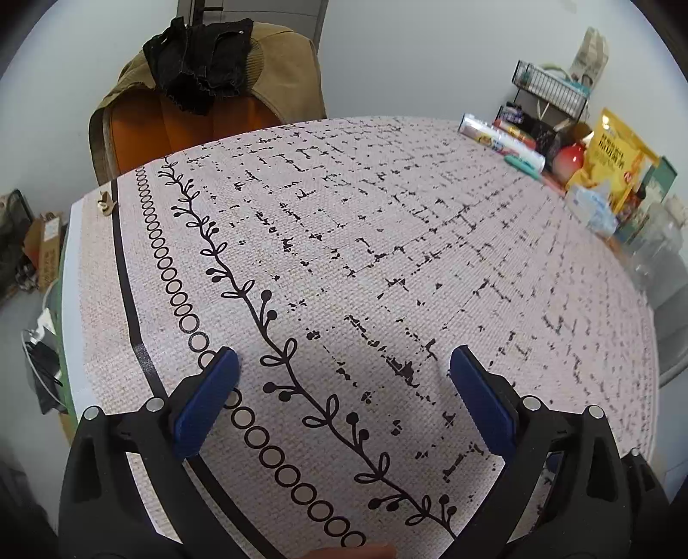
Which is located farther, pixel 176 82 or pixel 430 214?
pixel 176 82

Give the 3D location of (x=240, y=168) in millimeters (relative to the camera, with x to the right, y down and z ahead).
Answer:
(-96, -100, 219)

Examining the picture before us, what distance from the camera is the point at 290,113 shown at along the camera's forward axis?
433mm

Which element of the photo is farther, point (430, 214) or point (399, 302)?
point (430, 214)

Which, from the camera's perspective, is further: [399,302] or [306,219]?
[306,219]

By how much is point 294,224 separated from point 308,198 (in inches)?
1.32

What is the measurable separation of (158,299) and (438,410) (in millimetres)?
164

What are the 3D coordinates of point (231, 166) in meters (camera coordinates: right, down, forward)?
(-0.106, -0.103, 0.220)

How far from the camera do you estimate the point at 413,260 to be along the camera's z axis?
0.18 m

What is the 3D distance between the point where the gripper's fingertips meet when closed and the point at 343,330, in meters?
0.009

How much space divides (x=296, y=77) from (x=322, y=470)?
600mm

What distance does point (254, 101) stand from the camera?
47.1 centimetres

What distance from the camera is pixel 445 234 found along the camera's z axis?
0.21m

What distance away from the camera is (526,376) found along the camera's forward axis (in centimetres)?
13.6

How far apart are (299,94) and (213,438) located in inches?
21.90

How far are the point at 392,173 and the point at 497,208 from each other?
0.14 meters

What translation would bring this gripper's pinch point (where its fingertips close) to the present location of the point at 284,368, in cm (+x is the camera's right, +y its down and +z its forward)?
(-2.8, 1.0, -1.2)

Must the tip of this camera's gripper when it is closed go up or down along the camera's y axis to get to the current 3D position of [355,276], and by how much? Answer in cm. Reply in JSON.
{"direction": "up", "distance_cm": 3.4}

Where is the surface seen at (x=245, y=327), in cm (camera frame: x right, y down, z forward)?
(-5.0, 2.7, 12.7)

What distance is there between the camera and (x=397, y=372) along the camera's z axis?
128 millimetres

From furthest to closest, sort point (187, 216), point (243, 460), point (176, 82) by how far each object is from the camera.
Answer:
point (176, 82), point (187, 216), point (243, 460)

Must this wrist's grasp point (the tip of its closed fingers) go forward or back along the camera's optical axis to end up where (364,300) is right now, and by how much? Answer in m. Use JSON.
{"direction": "forward", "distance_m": 0.022}

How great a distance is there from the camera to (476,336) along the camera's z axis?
15.0cm

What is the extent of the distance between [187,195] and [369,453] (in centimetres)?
21.8

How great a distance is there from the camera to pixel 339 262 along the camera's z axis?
167 millimetres

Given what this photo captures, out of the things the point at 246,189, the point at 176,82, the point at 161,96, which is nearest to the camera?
the point at 246,189

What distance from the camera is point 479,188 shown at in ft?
0.95
